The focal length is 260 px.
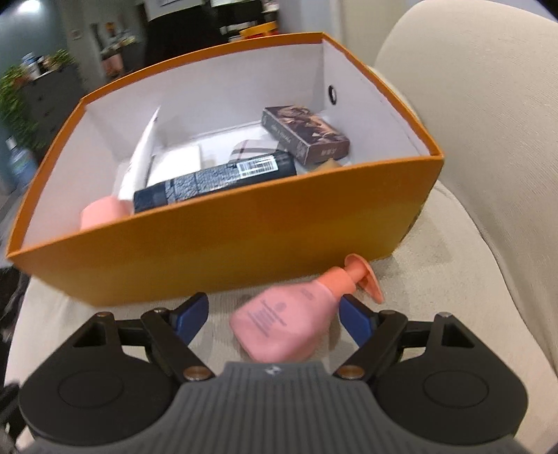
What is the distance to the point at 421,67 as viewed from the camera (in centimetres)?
29.3

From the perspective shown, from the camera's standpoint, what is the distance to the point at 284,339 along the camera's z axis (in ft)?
0.384

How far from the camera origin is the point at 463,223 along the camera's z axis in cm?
22.3

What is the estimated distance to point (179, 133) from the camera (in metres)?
0.281

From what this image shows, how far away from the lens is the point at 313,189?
11.2 centimetres

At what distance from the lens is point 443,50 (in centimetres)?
23.9

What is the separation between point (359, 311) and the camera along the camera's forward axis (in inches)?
4.22

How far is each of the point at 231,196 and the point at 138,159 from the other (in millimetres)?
165

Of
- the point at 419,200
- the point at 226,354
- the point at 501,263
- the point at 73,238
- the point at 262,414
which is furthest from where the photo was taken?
the point at 501,263

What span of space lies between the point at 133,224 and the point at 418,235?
0.220 metres

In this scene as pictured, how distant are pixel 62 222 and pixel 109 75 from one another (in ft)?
16.792

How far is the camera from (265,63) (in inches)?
8.88

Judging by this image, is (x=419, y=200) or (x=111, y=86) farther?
(x=111, y=86)

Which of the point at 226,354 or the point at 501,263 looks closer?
the point at 226,354

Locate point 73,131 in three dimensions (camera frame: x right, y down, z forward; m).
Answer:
(-0.218, -0.113, 0.201)

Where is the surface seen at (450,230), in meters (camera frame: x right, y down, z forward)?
(0.169, -0.007, 0.215)

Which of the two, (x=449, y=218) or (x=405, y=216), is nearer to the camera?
(x=405, y=216)

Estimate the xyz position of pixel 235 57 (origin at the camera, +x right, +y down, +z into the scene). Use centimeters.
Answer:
(-4.1, -17.8, 21.4)

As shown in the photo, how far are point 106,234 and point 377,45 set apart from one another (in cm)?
194.0

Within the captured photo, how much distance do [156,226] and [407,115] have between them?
152 millimetres

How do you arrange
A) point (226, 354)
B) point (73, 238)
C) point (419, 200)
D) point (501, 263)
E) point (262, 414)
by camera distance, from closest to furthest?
point (262, 414) < point (73, 238) < point (419, 200) < point (226, 354) < point (501, 263)

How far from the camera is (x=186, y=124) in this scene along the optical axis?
10.70 inches

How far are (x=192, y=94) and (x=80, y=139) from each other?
137 millimetres
